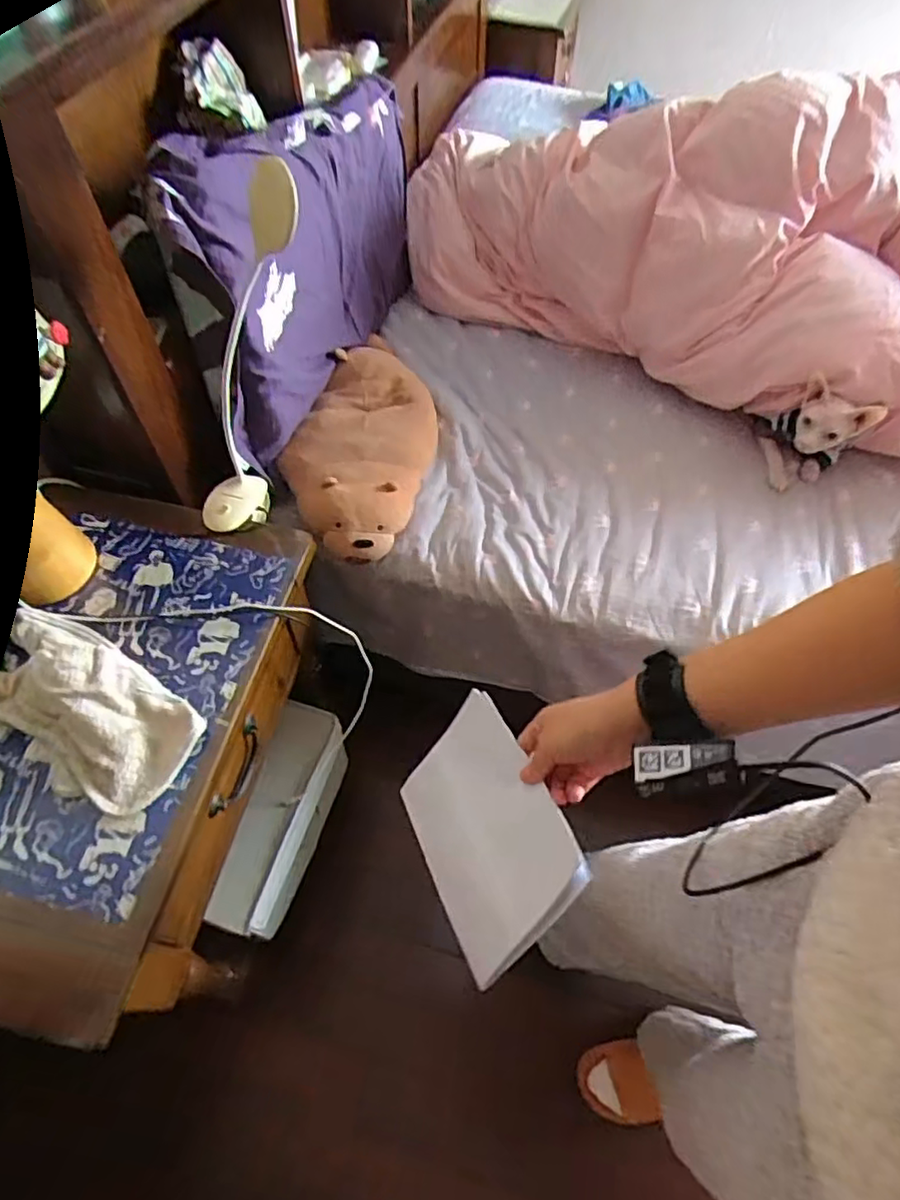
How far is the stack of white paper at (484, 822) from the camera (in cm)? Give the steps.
Endpoints: (472, 690), (486, 990)
Actual size ≈ 26.7 cm
Size in the image = √((486 - 472)² + (990 - 690)²) = 300 px
Focal length ≈ 640 px
Distance = focal length · actual size / size in the image = 640 · 26.7 / 300 = 57.0 cm
